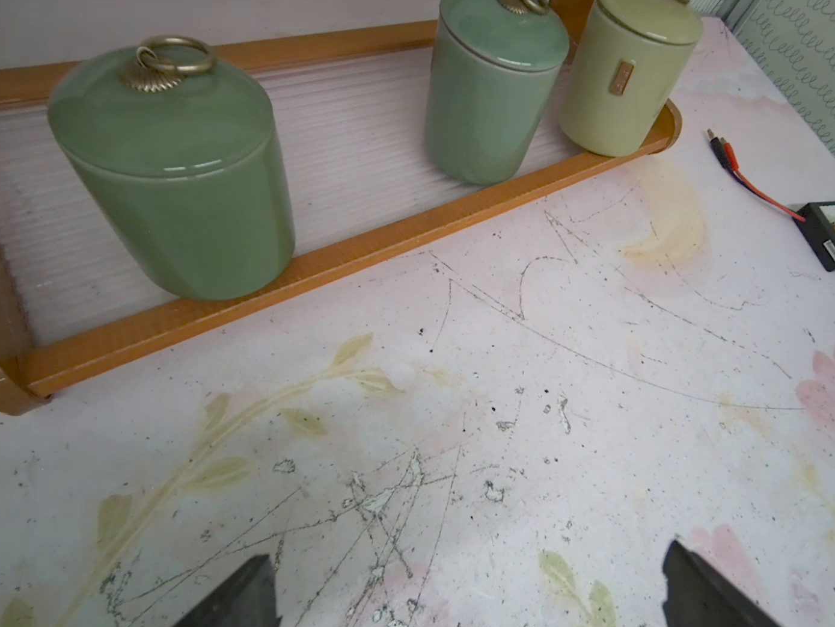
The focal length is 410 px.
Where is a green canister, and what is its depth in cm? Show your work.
Pixel: (159, 117)
Edges: (106, 217), (272, 111)
Apparent size = sqrt((272 - 106)^2 + (217 - 111)^2) = 197 px
True size: about 7.6 cm
Depth = focal length * true size / apparent size = 410 * 7.6 / 197 = 15.8 cm
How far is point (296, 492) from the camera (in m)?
0.203
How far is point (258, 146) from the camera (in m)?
0.163
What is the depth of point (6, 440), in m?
0.181
